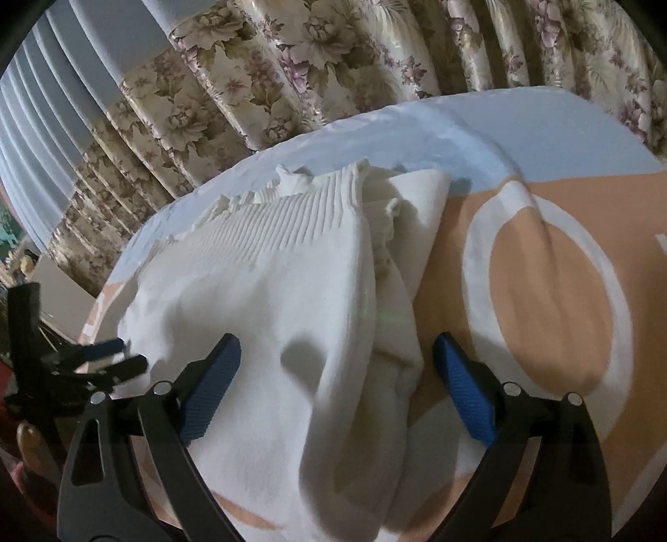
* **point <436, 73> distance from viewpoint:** 372 mm
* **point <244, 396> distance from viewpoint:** 124 mm
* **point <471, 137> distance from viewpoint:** 186 mm
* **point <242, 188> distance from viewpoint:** 346 mm
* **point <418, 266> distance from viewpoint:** 134 mm
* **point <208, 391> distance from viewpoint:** 82 mm
